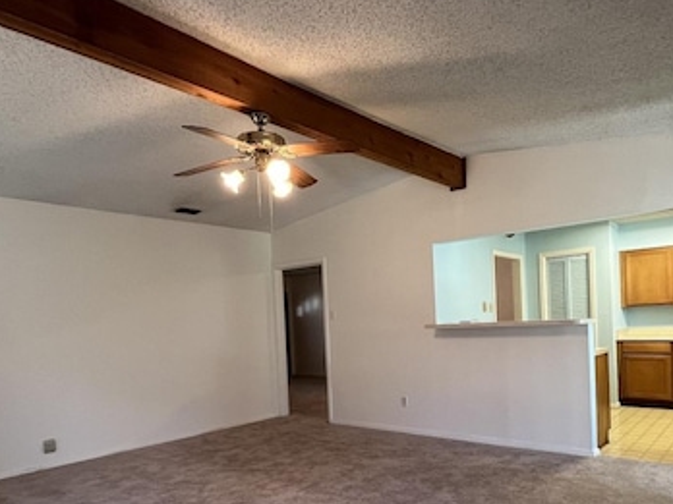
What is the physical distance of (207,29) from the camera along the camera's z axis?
9.11 ft

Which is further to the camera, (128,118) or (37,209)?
(37,209)

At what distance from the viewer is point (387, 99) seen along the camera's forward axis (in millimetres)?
3552

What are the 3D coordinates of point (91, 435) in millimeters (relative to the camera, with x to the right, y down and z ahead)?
(-2347, 1833, 5202)

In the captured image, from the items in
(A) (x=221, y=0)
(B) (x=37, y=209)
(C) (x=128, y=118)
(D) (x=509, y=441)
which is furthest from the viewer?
(B) (x=37, y=209)

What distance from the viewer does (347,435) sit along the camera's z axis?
5.36 meters

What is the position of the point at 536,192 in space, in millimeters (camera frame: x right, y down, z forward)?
(1778, -509, 4435)

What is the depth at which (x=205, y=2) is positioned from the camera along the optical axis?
8.33 feet

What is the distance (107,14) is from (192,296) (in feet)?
13.3

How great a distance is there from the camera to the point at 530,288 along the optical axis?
6.92 meters

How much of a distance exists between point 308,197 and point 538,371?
311 centimetres

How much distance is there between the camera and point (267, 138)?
3221mm

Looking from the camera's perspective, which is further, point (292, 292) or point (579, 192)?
point (292, 292)

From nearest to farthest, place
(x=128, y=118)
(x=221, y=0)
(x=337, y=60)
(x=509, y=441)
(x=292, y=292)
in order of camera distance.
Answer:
(x=221, y=0) → (x=337, y=60) → (x=128, y=118) → (x=509, y=441) → (x=292, y=292)

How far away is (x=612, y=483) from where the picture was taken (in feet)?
10.5

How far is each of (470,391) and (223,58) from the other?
11.6ft

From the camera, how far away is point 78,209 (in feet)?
18.0

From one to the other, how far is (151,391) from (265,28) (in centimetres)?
425

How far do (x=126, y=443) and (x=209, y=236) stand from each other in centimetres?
248

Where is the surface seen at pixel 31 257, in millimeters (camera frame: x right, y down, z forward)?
(-2704, 111, 5150)

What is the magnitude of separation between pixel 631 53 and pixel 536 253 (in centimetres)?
458

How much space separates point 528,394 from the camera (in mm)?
4373

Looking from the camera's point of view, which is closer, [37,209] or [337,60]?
[337,60]
